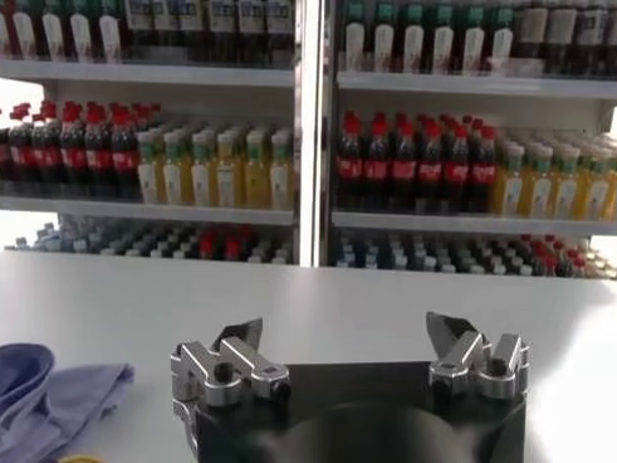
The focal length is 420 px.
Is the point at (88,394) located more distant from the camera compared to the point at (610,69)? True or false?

False

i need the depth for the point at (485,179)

105.7 cm

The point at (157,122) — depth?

129.6 cm

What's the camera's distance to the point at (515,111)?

131.8 cm

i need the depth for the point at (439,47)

100.8 cm

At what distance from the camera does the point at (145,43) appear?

109.4 cm

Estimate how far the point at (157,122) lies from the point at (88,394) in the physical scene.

108.1 cm

